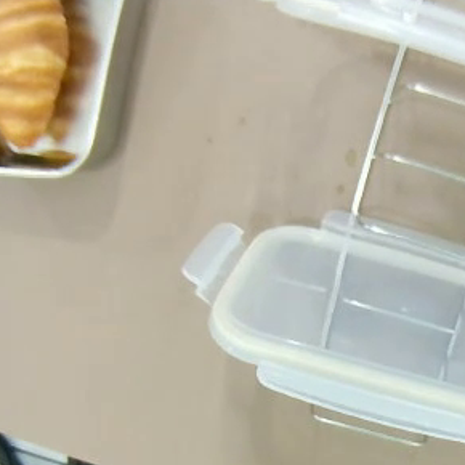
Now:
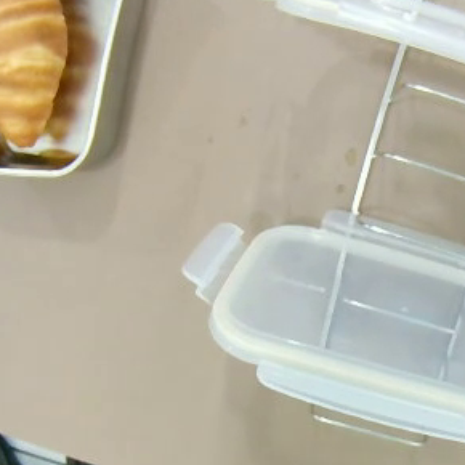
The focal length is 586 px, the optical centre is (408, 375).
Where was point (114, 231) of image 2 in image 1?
[115, 232]
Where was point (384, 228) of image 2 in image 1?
[383, 228]
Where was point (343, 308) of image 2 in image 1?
[344, 308]
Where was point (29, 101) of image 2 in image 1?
[30, 102]
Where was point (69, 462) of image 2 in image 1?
[71, 462]
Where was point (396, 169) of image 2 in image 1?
[396, 169]
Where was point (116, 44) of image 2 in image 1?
[117, 45]
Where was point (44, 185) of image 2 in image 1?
[44, 185]
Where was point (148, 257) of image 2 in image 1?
[148, 257]
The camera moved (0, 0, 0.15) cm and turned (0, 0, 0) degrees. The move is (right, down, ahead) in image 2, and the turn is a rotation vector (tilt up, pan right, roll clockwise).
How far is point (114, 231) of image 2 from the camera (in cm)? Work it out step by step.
Same point in image 1: (115, 232)
Lens distortion: too large to triangulate
Estimated depth ≈ 38.2 cm
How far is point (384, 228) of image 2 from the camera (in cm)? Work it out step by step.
Same point in image 1: (383, 228)
Lens distortion: small
With the camera's turn undone = (383, 228) rotated by (0, 0, 0) degrees = (383, 228)
Disparity in x = 383 - 384 = -1 px, too small to triangulate
Estimated depth ≈ 38.1 cm
